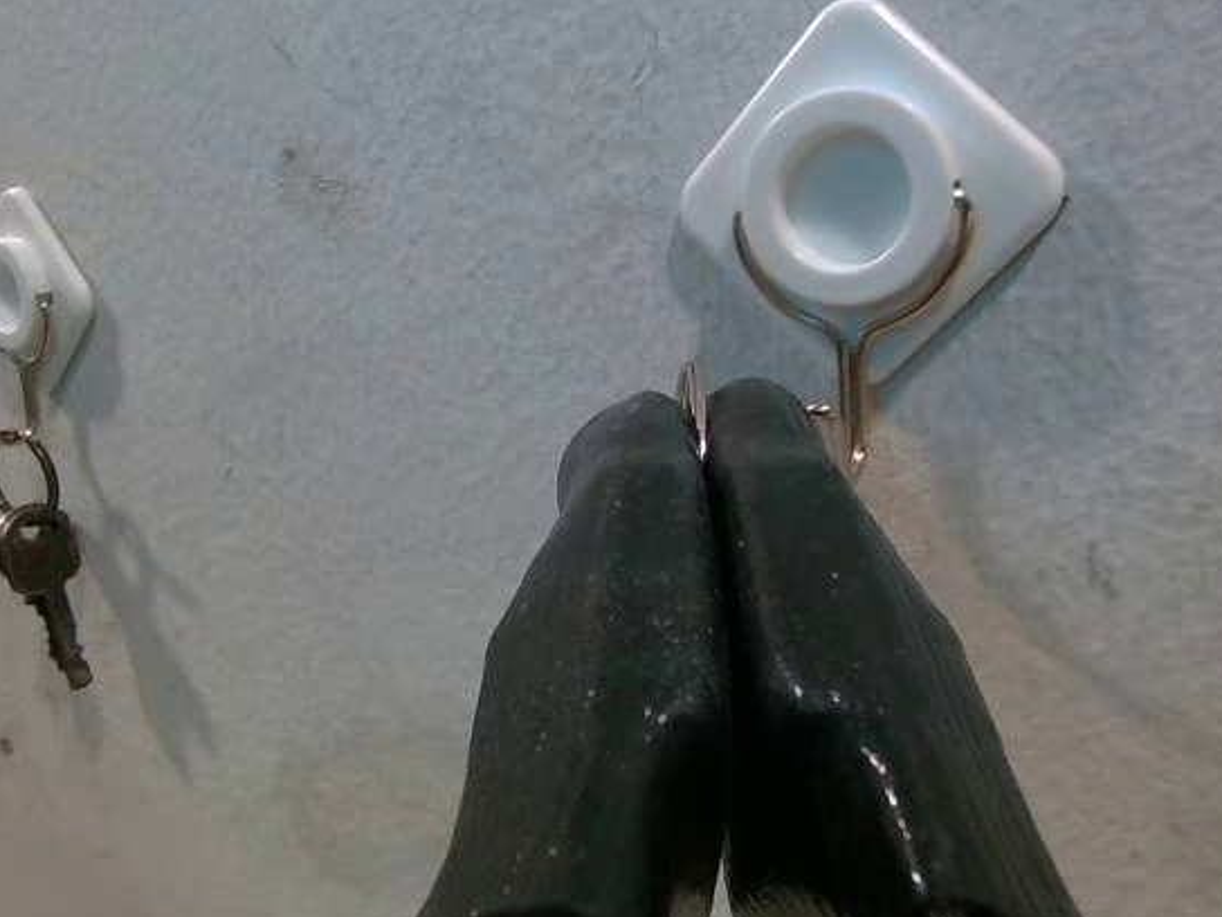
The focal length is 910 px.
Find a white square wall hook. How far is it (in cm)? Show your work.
Location: (834, 171)
Endpoints: (756, 95), (981, 288)
Size in the image = √((981 − 756)² + (288 − 95)²) = 296 px
Actual size ≈ 4.1 cm
Distance from the camera = focal length × actual size ÷ size in the image = 910 × 4.1 ÷ 296 = 12.6 cm
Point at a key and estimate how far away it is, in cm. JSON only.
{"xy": [37, 542], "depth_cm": 24.1}
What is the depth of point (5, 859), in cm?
32.0
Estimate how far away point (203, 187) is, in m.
0.198
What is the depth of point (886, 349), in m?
0.127
